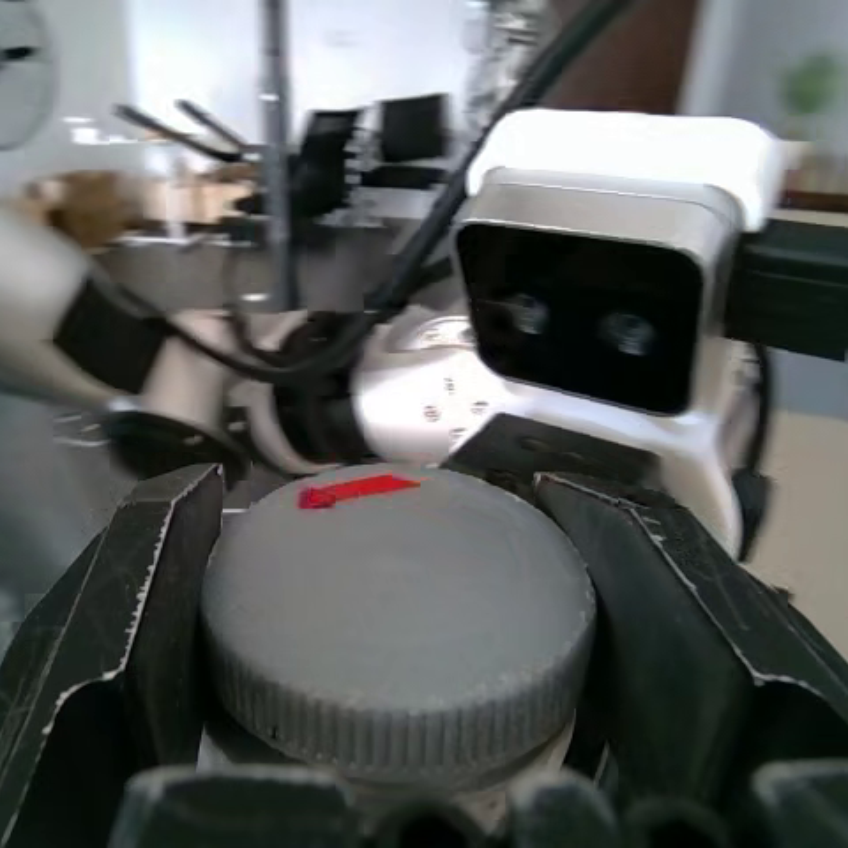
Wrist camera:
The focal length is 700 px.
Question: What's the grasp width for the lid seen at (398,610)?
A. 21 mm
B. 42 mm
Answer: B.

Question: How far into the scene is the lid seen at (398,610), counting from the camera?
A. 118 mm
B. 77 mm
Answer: B.

